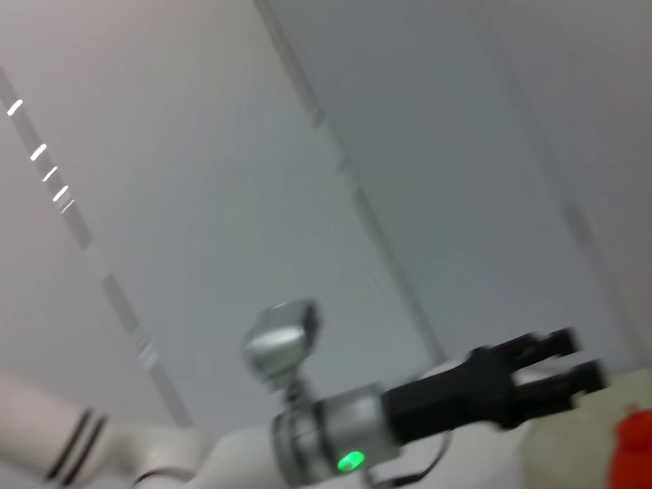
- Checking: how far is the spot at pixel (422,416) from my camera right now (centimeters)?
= 43.9
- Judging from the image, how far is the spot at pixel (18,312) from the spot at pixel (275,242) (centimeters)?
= 35.1
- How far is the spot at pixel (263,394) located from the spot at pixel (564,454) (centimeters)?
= 47.1
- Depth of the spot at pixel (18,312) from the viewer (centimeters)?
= 77.9
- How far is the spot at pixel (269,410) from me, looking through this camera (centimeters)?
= 91.0
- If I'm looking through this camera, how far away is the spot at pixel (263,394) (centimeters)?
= 90.8
